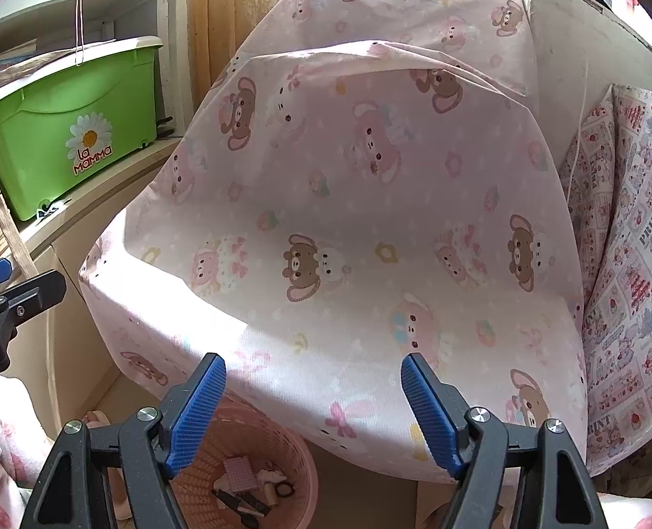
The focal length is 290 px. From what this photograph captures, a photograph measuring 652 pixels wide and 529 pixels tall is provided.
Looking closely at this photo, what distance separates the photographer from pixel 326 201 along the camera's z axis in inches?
12.91

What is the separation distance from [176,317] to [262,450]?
389mm

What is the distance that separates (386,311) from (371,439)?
11.5 centimetres

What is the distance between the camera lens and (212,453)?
1.351ft

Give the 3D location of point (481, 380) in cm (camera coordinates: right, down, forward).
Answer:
(12.8, 9.2, 19.4)

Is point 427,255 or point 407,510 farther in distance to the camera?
point 407,510

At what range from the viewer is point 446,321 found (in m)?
0.24

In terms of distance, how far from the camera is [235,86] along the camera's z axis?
0.31 m

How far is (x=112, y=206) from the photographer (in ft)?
1.50

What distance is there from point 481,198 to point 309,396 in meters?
0.26

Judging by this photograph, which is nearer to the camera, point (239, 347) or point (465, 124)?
point (239, 347)

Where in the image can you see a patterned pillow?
[634, 255]

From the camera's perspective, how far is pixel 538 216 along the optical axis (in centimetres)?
26.7

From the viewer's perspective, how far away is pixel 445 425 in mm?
67

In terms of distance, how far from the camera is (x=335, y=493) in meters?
0.42

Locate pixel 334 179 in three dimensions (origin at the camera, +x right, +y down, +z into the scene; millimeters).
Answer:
(10, -97, 312)

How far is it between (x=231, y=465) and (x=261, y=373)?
420mm

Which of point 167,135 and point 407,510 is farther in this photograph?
point 167,135
